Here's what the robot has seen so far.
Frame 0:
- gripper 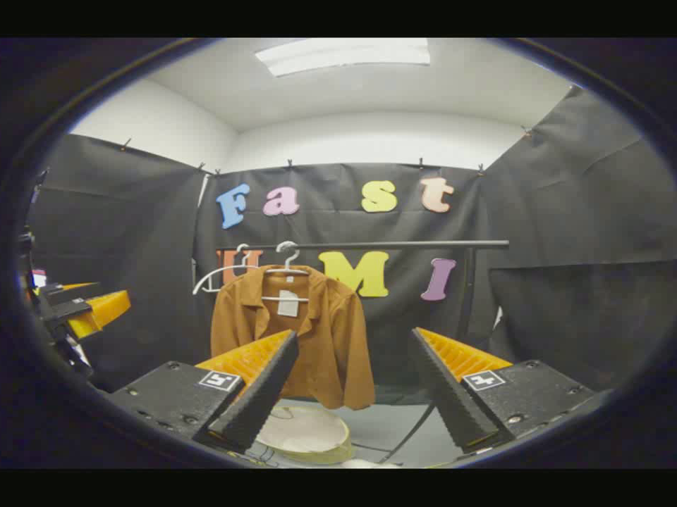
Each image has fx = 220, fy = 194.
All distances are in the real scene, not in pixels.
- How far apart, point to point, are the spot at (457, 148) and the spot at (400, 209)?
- 73.4 cm
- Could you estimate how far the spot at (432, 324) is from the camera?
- 101.5 cm
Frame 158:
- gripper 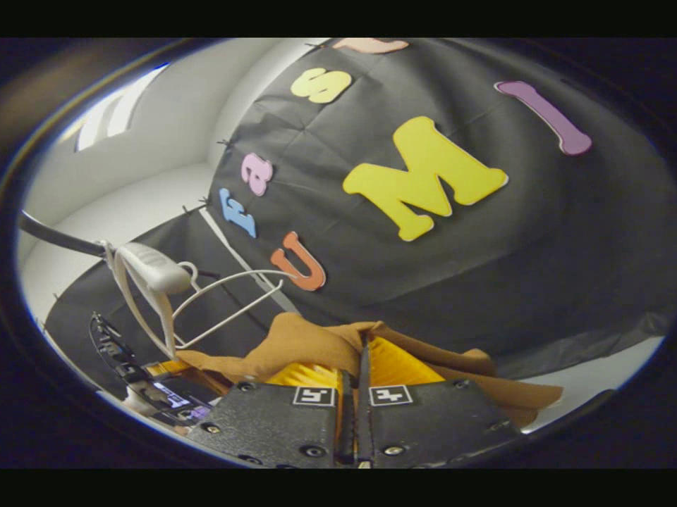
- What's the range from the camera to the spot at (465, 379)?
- 6.1 cm
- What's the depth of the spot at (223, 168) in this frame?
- 79.2 cm
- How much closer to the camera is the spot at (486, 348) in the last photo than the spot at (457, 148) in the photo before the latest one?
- 52.0 cm
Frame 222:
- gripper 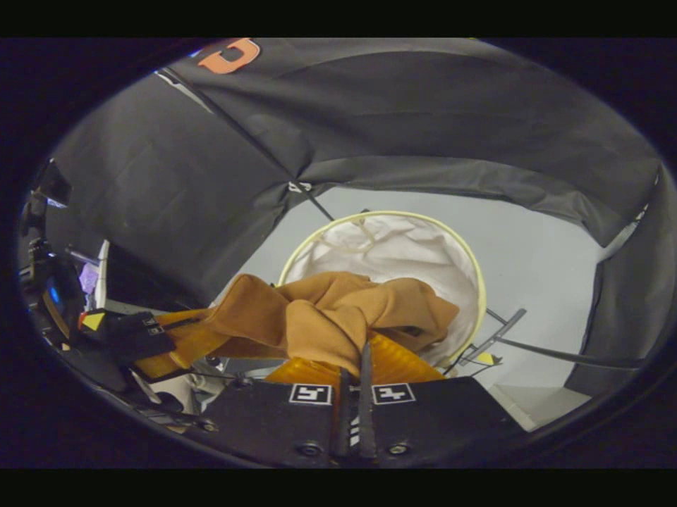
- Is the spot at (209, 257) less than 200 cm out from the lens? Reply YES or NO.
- YES
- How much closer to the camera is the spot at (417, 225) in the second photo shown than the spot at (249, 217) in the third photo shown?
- 66.9 cm
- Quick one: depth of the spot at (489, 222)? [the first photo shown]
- 91.6 cm
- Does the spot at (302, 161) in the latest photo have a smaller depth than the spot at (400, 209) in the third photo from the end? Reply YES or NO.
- YES
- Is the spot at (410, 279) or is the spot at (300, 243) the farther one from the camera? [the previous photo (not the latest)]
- the spot at (300, 243)
